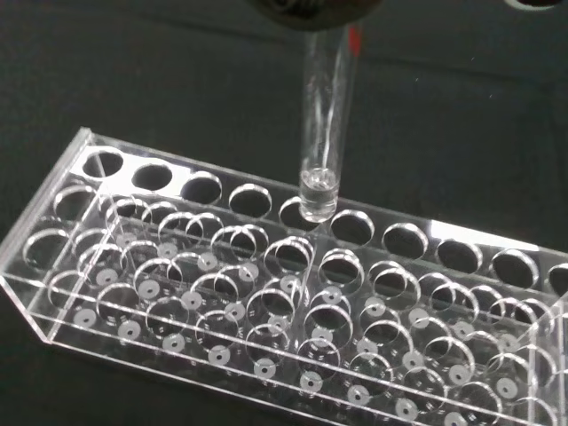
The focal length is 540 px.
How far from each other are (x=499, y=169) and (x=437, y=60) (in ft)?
0.364

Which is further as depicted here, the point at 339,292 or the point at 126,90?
the point at 126,90

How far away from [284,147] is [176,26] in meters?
0.148

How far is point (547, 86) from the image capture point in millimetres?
418

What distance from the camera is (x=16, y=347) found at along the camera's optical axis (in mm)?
274

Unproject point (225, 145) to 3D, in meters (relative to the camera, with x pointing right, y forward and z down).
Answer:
(-0.040, 0.360, -0.045)

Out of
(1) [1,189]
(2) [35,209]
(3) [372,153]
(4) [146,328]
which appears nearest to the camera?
(2) [35,209]

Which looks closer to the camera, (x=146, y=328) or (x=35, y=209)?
(x=35, y=209)

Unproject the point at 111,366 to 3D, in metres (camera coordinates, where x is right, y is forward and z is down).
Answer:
(-0.087, 0.272, 0.076)

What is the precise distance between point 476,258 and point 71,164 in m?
0.189

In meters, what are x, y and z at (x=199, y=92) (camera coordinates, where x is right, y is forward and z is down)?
(-0.062, 0.387, -0.087)

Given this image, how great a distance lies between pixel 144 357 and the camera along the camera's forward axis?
273mm

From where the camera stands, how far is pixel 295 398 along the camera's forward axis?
0.874 feet

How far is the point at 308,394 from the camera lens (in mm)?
267

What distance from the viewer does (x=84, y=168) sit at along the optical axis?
258 millimetres

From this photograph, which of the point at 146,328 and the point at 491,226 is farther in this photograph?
the point at 491,226

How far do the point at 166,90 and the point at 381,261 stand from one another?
0.729 feet

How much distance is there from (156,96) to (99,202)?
147 mm

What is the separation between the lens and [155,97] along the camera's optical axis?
0.382 meters

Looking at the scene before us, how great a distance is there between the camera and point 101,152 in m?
0.263

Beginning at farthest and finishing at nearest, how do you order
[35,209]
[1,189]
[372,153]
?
[372,153]
[1,189]
[35,209]

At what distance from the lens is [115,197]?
25.7 centimetres

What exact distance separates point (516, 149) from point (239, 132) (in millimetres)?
192
